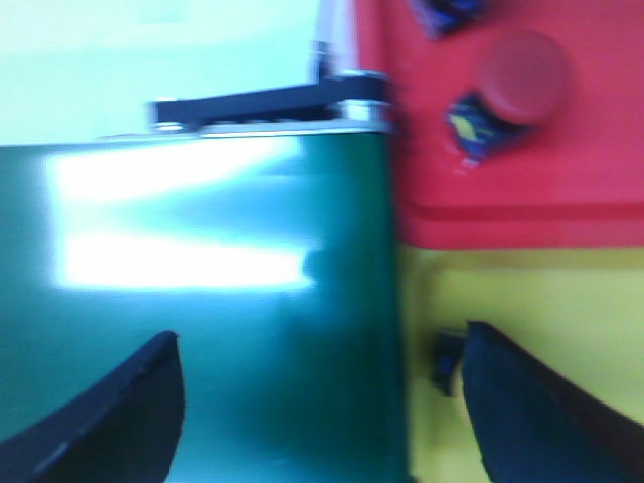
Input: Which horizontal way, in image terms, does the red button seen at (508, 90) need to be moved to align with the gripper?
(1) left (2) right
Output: 1
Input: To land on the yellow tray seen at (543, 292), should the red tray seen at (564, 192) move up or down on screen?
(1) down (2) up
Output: 1
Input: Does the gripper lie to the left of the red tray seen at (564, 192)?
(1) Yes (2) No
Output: 1
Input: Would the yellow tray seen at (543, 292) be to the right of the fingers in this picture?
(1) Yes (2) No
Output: 1
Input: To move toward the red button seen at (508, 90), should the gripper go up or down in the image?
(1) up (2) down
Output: 1
